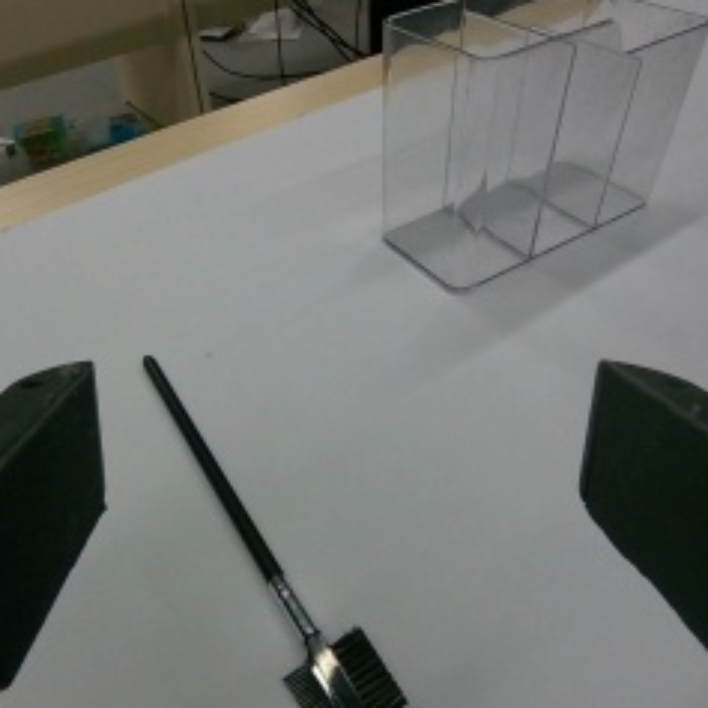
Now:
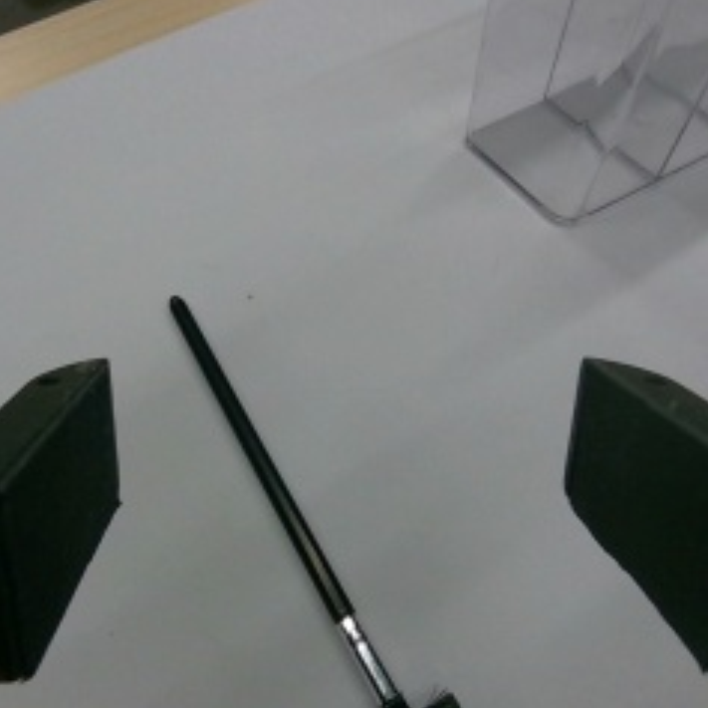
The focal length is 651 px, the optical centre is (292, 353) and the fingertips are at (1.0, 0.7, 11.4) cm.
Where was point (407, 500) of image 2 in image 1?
[333, 492]
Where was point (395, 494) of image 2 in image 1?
[323, 488]
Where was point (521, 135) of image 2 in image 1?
[425, 232]
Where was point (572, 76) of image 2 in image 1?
[460, 188]
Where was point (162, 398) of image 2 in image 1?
[137, 431]
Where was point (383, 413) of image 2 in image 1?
[316, 432]
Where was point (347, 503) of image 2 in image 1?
[283, 496]
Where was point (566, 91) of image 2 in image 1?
[457, 199]
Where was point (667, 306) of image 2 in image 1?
[541, 346]
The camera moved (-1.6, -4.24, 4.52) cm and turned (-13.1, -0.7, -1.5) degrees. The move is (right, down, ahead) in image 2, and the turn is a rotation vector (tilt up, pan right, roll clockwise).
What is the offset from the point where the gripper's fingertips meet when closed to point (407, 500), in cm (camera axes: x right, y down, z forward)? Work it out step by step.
Match in image 1: (333, 492)
Lens distortion: small
With the camera's turn undone = (333, 492) rotated by (13.1, 0.7, 1.5) degrees = (338, 342)
Parallax in y = 342 - 500 = -158 px
Pixels from centre = 342 - 353 = -11 px
Depth = (focal length × move down - pixels from centre × move ahead) / parallax = (651 × (-4.24) - (-11) × 4.52) / (-158) = (-2760.24 - (-49.72)) / (-158) = -2710.52 / (-158) = 17.2 cm
Right of the camera = (x - centre x) × depth / focal length = (407 - 292) × 17.2 / 651 = 3.0 cm
Down from the camera = (y - centre y) × depth / focal length = (500 - 353) × 17.2 / 651 = 3.9 cm
Offset = (right, down, depth) - fingertips = (3.0, 3.9, 17.2) - (1.0, 0.7, 11.4) = (2.0, 3.2, 5.8) cm
Between the fingers? no
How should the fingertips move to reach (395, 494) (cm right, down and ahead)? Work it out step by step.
Match in image 1: (323, 488)
Lens distortion: small
With the camera's turn undone = (323, 488) rotated by (13.1, 0.7, 1.5) degrees = (329, 338)
Parallax in y = 338 - 494 = -156 px
Pixels from centre = 338 - 353 = -15 px
Depth = (focal length × move down - pixels from centre × move ahead) / parallax = (651 × (-4.24) - (-15) × 4.52) / (-156) = (-2760.24 - (-67.8)) / (-156) = -2692.44 / (-156) = 17.3 cm
Right of the camera = (x - centre x) × depth / focal length = (395 - 292) × 17.3 / 651 = 2.7 cm
Down from the camera = (y - centre y) × depth / focal length = (494 - 353) × 17.3 / 651 = 3.7 cm
Offset = (right, down, depth) - fingertips = (2.7, 3.7, 17.3) - (1.0, 0.7, 11.4) = (1.7, 3.0, 5.9) cm
Between the fingers? no
